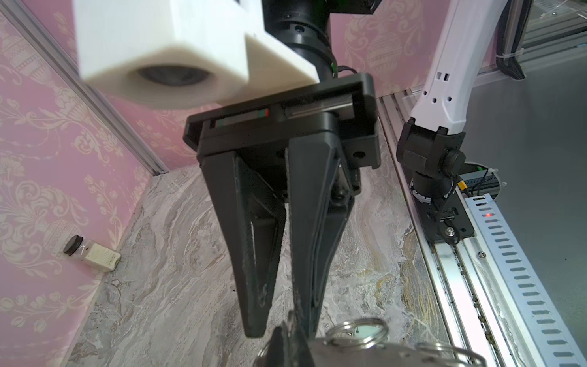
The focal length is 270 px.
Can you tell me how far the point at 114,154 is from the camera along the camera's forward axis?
76.2 cm

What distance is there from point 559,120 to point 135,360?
888 mm

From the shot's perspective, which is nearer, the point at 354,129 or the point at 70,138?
the point at 354,129

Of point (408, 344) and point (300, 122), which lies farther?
point (408, 344)

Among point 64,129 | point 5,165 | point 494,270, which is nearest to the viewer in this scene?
point 494,270

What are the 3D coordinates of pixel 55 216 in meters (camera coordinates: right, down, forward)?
(-0.537, 0.069, 0.589)

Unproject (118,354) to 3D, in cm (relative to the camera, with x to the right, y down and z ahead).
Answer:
(-33.6, 30.5, 49.9)

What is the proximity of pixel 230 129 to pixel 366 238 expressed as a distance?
0.406 meters

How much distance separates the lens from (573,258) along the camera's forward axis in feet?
1.211

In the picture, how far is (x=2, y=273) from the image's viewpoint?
48.5 centimetres

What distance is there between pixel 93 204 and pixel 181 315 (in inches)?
15.38

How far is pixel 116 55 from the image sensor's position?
60 millimetres

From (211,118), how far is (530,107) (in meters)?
0.667

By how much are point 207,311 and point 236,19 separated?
1.714 feet

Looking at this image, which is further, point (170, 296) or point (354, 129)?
point (170, 296)

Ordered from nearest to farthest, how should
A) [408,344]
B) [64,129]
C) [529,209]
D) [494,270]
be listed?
[408,344] → [494,270] → [529,209] → [64,129]

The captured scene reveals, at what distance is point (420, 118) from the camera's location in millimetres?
394

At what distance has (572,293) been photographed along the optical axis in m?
0.347

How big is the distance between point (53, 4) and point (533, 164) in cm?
100.6

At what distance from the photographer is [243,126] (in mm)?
131

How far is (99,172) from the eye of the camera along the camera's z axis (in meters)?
0.708

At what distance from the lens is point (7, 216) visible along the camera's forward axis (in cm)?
50.8

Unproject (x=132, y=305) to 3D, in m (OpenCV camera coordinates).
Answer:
(-0.343, 0.243, 0.559)
